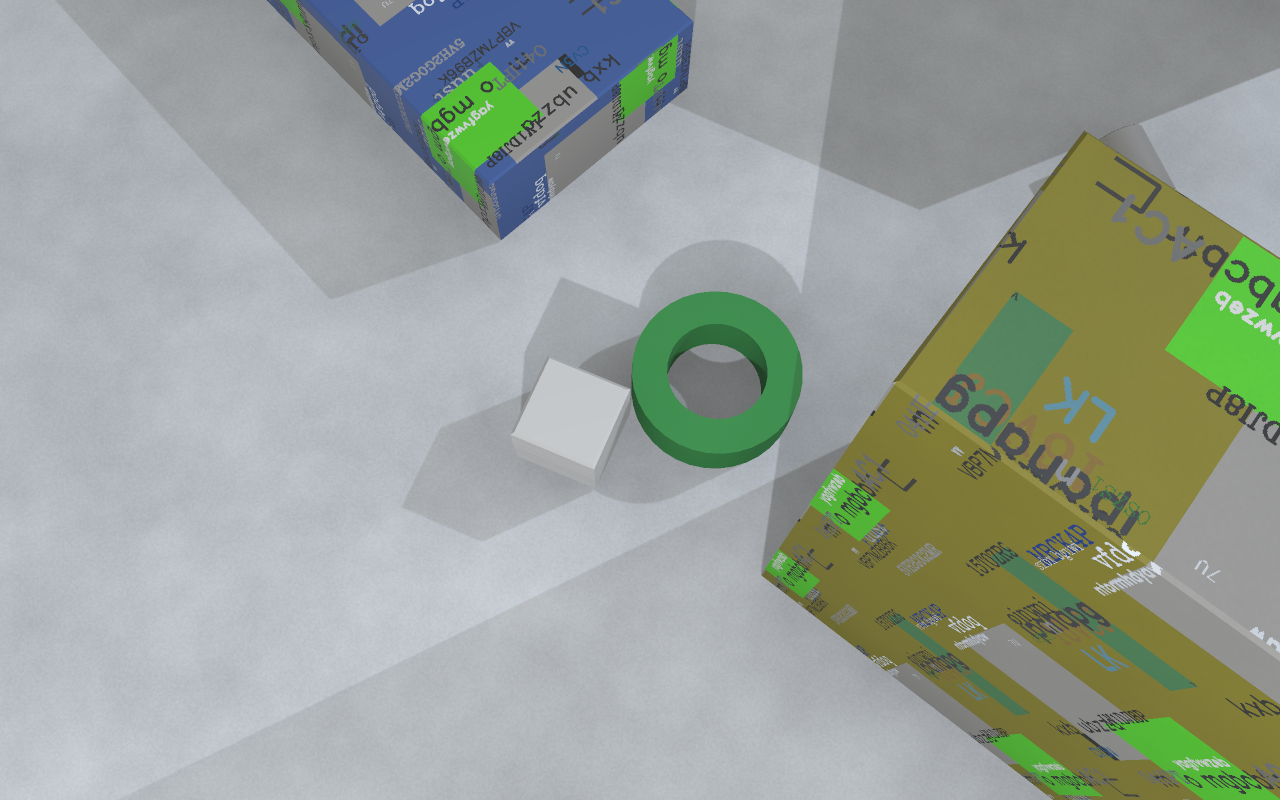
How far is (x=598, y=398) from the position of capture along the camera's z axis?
0.37m

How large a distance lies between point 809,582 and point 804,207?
0.14 metres

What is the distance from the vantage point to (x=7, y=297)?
409 mm

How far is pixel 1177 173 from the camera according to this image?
1.409ft

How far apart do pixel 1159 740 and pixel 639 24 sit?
0.869ft

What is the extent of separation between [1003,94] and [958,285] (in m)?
0.08

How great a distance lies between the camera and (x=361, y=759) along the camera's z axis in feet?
1.20

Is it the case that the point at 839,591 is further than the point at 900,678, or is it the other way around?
the point at 900,678

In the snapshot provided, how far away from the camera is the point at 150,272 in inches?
16.24

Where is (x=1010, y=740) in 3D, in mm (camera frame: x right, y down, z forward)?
(104, 96, 340)

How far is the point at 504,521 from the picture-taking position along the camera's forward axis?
0.39 metres

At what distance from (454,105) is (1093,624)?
0.26m

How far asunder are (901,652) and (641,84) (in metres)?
0.20

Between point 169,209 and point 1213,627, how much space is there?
35.7 cm

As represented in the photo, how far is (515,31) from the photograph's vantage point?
0.40 m

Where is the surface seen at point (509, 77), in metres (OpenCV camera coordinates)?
(-0.042, -0.104, 0.390)

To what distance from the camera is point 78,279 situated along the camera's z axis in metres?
0.41

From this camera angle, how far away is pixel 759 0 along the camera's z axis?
0.45 m

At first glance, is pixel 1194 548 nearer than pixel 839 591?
Yes

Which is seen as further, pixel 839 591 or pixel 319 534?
pixel 319 534

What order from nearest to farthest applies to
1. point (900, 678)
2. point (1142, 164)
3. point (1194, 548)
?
1. point (1194, 548)
2. point (900, 678)
3. point (1142, 164)

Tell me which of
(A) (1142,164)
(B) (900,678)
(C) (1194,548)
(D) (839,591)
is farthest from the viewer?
(A) (1142,164)

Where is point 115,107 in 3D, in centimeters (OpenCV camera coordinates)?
(-18.7, -10.4, 43.1)
